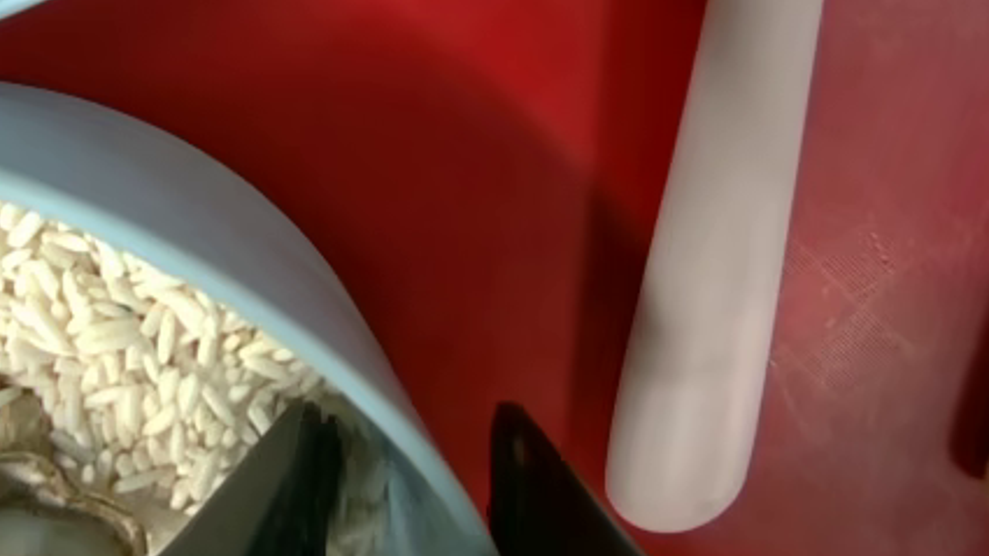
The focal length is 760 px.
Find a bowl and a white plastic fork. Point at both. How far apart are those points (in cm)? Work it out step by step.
Bowl: pixel (26, 145), depth: about 6.7 cm
White plastic fork: pixel (708, 296), depth: about 10.0 cm
Gap across the image: about 7.6 cm
Depth gap = 10.0 - 6.7 = 3.3 cm
Total distance = sqrt(gap across the image^2 + depth gap^2) = sqrt(7.6^2 + 3.3^2) = 8.3 cm
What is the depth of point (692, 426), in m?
0.109
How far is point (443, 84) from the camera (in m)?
0.093
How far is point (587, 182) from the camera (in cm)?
10.0
